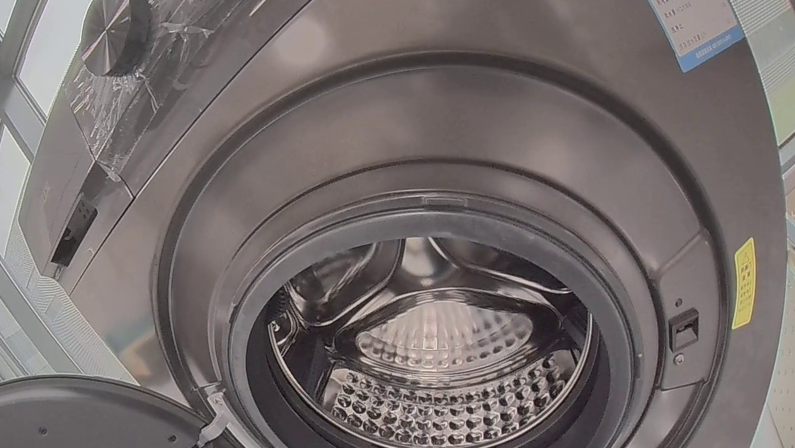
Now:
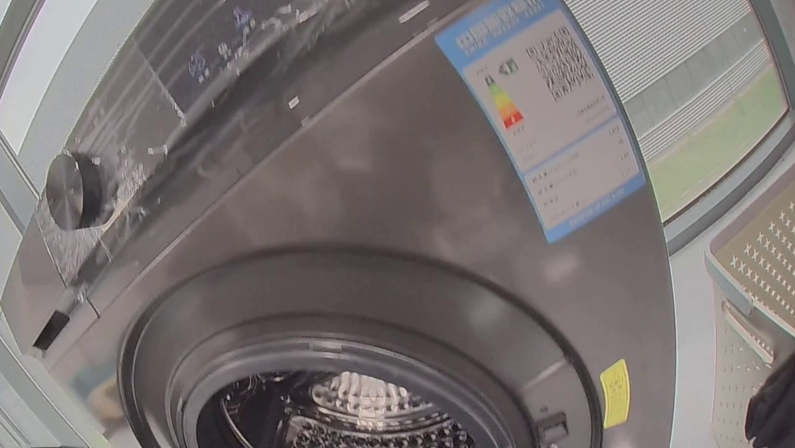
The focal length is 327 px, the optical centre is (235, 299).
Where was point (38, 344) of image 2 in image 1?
[57, 258]
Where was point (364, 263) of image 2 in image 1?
[494, 78]
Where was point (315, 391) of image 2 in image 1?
[362, 341]
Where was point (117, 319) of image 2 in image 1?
[157, 198]
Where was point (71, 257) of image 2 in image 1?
[105, 119]
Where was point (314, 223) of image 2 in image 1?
[432, 24]
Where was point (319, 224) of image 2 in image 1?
[438, 25]
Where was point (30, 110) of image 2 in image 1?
[57, 62]
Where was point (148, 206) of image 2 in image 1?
[213, 24]
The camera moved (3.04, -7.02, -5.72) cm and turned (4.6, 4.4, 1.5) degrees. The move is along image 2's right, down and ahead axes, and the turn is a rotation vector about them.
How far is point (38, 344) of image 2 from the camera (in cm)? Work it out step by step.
Same point in image 1: (57, 258)
Lens distortion: too large to triangulate
Depth ≈ 37.4 cm
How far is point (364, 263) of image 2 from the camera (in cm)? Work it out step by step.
Same point in image 1: (494, 78)
Lens distortion: too large to triangulate
Depth ≈ 17.5 cm
